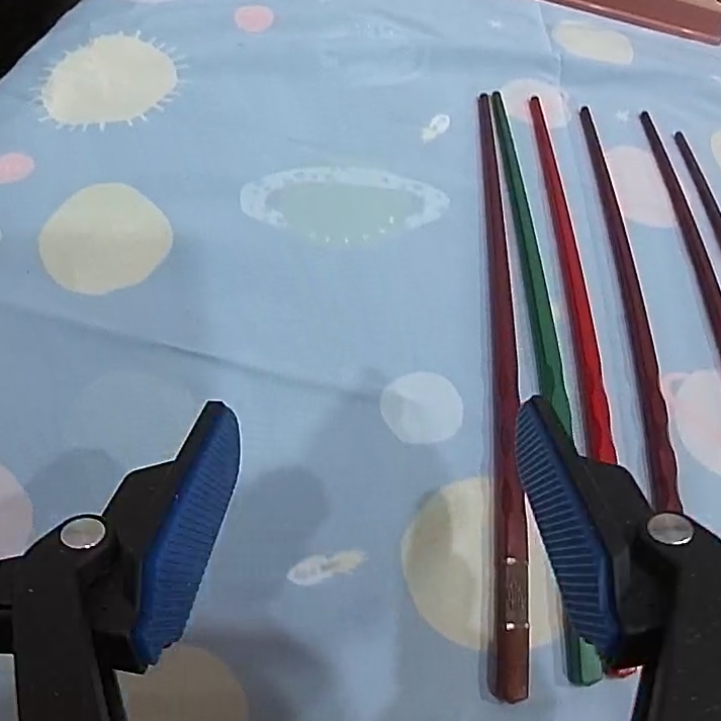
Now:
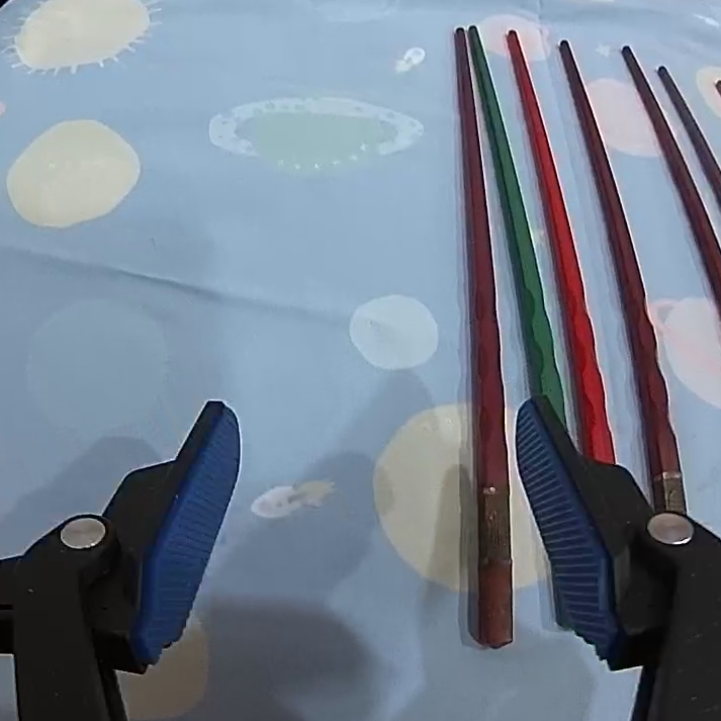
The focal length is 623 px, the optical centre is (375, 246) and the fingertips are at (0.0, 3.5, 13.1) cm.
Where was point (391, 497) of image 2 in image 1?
[417, 565]
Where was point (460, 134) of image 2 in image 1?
[484, 205]
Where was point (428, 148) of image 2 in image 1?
[453, 220]
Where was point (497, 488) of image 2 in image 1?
[517, 558]
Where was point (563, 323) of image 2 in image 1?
[581, 396]
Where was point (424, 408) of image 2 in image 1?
[449, 481]
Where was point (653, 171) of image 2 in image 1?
[669, 242]
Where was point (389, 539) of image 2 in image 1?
[415, 603]
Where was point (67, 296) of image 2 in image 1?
[103, 367]
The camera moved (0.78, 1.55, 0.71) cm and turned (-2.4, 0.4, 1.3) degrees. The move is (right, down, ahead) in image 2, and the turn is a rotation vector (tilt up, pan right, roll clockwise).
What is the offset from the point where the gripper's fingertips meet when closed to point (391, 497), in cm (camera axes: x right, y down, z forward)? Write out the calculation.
Same point in image 1: (417, 565)
Lens distortion: too large to triangulate
Depth ≈ 14.4 cm
Right of the camera ≈ 0.4 cm
Down from the camera ≈ 6.2 cm
From the fingertips = (right, down, depth) - fingertips = (0.4, 6.2, 14.4) - (0.0, 3.5, 13.1) = (0.4, 2.7, 1.3) cm
Would closing now pinch that exact spot? no
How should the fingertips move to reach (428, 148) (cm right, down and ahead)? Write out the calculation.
Same point in image 1: (453, 220)
Lens distortion: small
Corrected for the turn = (453, 220) rotated by (2.4, -0.4, -1.3) degrees = (448, 192)
Shift in y = 192 - 148 = 44 px
Pixels from centre = 192 - 246 = -54 px
Depth = (focal length × move down - pixels from centre × move ahead) / shift = (623 × 1.55 - (-54) × 0.71) / 44 = (965.65 - (-38.34)) / 44 = 1003.99 / 44 = 22.8 cm
Right of the camera = (x - centre x) × depth / focal length = (428 - 375) × 22.8 / 623 = 1.9 cm
Down from the camera = (y - centre y) × depth / focal length = (148 - 246) × 22.8 / 623 = -3.6 cm
From the fingertips = (right, down, depth) - fingertips = (1.9, -3.6, 22.8) - (0.0, 3.5, 13.1) = (1.9, -7.1, 9.7) cm
Would closing now pinch that exact spot? no
